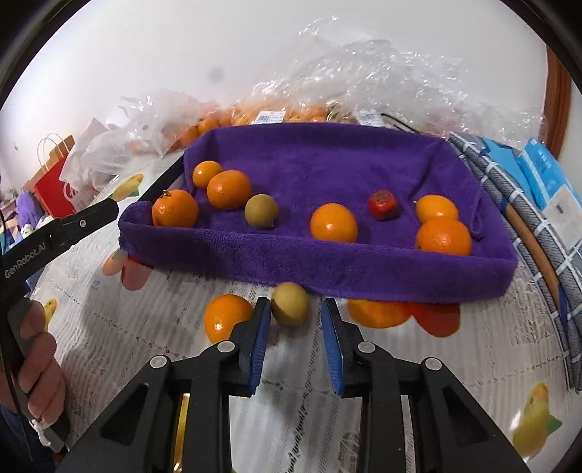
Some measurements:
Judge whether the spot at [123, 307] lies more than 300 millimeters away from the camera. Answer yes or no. no
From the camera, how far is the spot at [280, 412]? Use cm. about 9.6 centimeters
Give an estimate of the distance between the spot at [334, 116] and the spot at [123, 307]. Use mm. about 359 millimeters
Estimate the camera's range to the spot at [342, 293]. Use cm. about 13.5 centimeters
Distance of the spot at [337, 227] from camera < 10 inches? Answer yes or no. yes
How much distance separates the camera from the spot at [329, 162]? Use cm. about 24.2 centimeters
